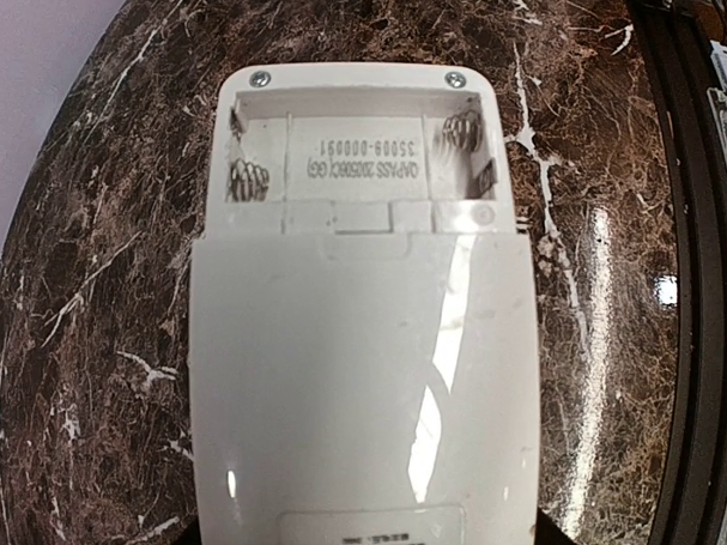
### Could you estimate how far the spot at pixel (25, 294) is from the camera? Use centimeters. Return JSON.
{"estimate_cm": 35.4}

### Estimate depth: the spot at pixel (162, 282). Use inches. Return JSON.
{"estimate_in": 12.0}

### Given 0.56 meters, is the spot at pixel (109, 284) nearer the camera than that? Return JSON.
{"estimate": true}

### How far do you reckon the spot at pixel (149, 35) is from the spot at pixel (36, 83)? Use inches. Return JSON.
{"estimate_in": 7.7}

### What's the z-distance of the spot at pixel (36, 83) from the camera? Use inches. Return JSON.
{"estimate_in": 16.5}

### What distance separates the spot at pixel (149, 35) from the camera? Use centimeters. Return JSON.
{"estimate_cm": 43.3}

